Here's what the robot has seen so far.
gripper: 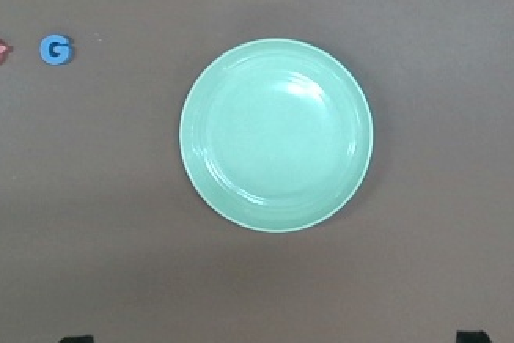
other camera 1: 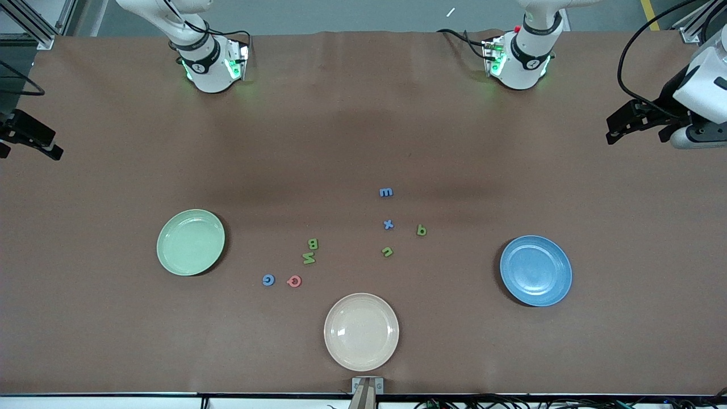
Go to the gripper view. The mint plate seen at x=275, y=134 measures 0.198 m across.
